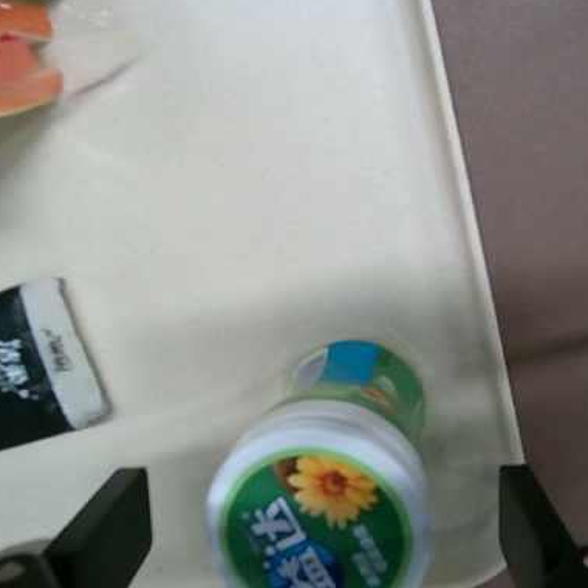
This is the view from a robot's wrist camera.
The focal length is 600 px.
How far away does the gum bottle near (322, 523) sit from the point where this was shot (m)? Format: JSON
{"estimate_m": 0.138}
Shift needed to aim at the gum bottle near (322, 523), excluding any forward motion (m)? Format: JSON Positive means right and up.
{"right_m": -0.001, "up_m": -0.004}
